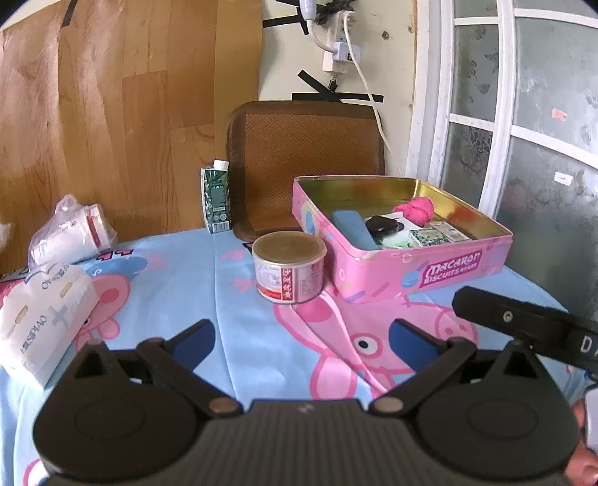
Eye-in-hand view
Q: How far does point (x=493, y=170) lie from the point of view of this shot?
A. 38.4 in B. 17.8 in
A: B
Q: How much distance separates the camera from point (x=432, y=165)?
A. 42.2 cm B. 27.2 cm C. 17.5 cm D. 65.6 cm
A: D
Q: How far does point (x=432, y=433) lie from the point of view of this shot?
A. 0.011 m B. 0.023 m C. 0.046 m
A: C
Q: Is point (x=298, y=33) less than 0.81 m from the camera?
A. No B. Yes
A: B
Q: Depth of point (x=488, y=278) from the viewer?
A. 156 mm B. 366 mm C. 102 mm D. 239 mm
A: B
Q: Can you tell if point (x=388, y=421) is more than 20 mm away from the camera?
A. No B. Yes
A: B
